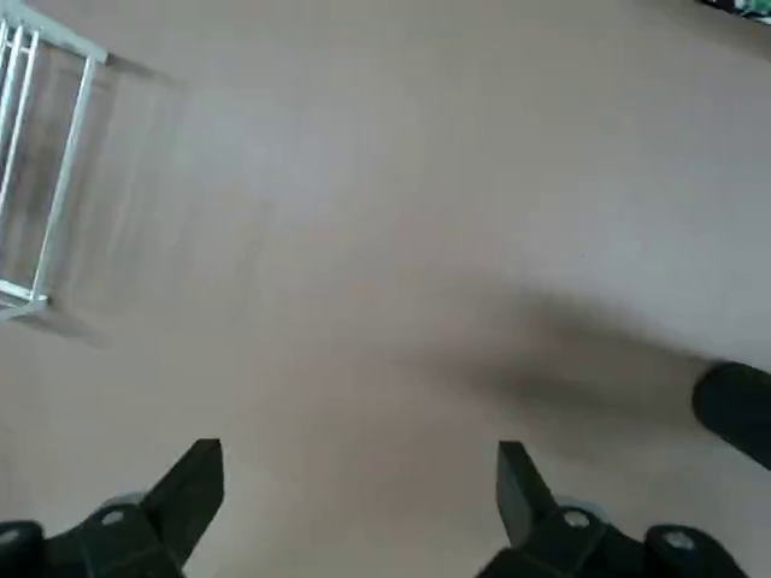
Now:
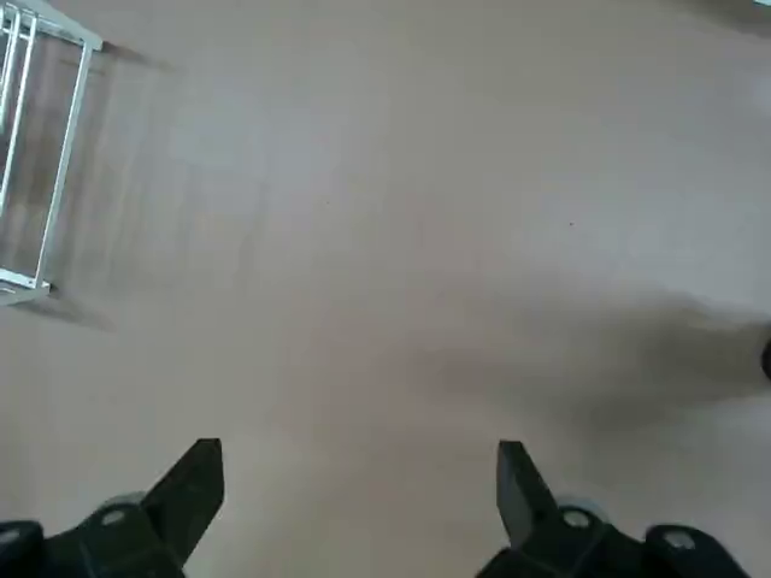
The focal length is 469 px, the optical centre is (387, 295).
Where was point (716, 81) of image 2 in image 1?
[739, 108]
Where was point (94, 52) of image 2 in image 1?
[98, 64]
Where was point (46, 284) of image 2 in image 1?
[43, 298]
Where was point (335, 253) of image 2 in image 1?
[337, 274]
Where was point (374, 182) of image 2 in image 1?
[379, 203]
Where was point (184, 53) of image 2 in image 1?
[189, 66]
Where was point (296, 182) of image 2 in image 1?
[300, 201]
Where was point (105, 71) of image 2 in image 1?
[109, 84]
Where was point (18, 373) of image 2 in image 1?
[14, 386]
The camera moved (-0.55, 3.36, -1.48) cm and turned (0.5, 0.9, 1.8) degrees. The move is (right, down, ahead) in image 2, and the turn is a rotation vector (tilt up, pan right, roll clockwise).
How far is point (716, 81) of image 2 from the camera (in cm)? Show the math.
In image 1: (739, 108)
Lens distortion: small
With the camera's turn undone = (739, 108) rotated by (-0.5, -0.9, -1.8) degrees = (721, 104)
Shift in y = 104 − 81 = 23 px
Pixels from centre = 104 − 295 = -191 px
Depth = (focal length × move down − pixels from centre × move ahead) ÷ shift = (469 × 3.36 − (-191) × (-1.48)) ÷ 23 = (1575.84 − 282.68) ÷ 23 = 1293.16 ÷ 23 = 56.2 cm
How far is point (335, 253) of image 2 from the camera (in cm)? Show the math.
In image 1: (337, 274)
Lens distortion: small
With the camera's turn undone = (337, 274) rotated by (-0.5, -0.9, -1.8) degrees = (329, 280)
Shift in y = 280 − 253 = 27 px
Pixels from centre = 280 − 295 = -15 px
Depth = (focal length × move down − pixels from centre × move ahead) ÷ shift = (469 × 3.36 − (-15) × (-1.48)) ÷ 27 = (1575.84 − 22.2) ÷ 27 = 1553.64 ÷ 27 = 57.5 cm
